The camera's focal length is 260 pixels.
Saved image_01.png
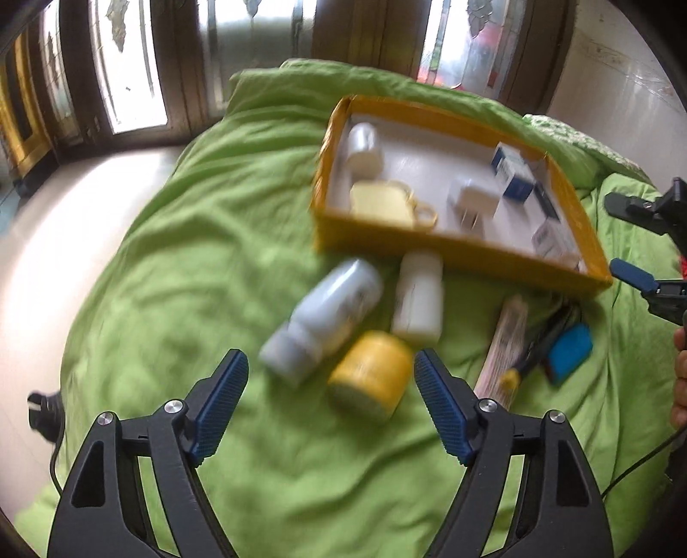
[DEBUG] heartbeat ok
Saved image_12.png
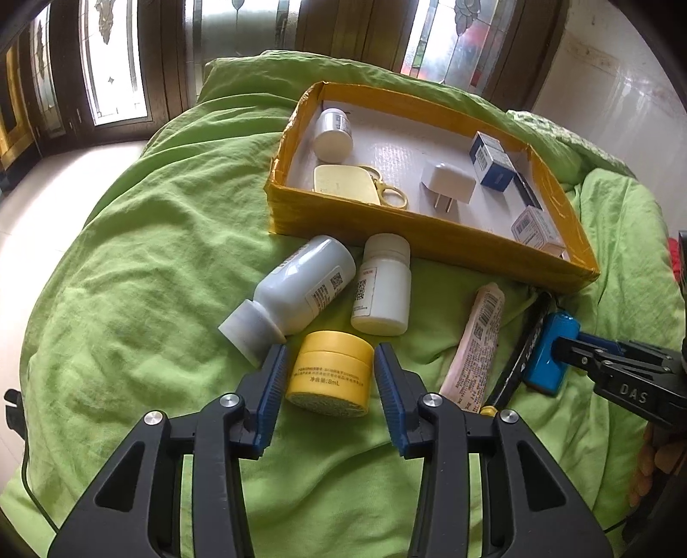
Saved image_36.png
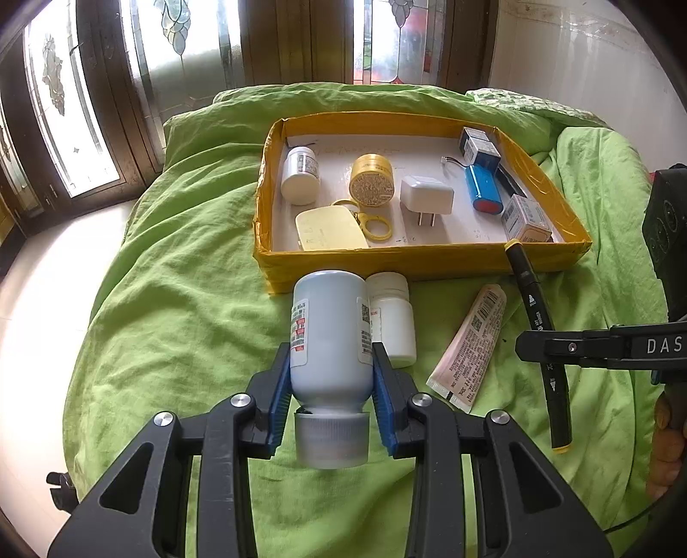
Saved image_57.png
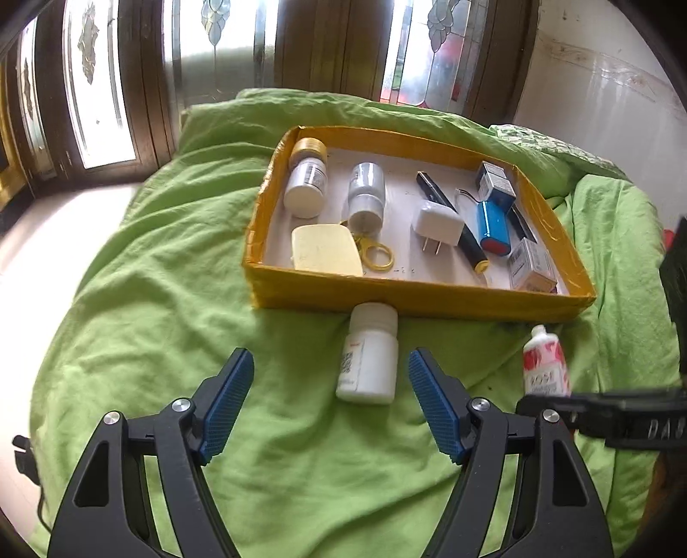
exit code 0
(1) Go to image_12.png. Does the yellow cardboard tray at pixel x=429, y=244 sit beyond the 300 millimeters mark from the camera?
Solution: nope
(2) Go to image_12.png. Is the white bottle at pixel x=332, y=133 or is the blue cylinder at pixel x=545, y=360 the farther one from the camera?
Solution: the white bottle
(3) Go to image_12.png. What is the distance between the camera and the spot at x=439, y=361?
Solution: 146 millimeters
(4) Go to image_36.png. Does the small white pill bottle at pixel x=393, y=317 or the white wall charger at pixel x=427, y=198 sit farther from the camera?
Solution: the white wall charger
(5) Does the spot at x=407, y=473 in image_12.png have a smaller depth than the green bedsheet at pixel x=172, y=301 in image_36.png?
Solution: yep
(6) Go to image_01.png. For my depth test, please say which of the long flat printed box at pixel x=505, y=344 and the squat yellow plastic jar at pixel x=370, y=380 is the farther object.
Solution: the long flat printed box
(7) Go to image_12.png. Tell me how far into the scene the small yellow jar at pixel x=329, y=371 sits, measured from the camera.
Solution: 93 millimeters
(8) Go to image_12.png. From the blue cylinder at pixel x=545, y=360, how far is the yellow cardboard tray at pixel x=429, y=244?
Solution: 132 millimeters
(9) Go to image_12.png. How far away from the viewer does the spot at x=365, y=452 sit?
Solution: 111 millimeters
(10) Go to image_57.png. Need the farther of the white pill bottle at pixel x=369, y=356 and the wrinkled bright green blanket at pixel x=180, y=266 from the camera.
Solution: the wrinkled bright green blanket
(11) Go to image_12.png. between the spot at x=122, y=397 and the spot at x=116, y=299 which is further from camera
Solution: the spot at x=116, y=299
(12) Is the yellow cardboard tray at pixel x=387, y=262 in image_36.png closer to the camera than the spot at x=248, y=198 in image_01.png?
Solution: yep
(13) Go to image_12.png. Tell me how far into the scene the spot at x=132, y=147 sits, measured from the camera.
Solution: 995 millimeters
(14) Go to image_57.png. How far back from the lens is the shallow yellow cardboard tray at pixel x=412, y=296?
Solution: 154 millimeters
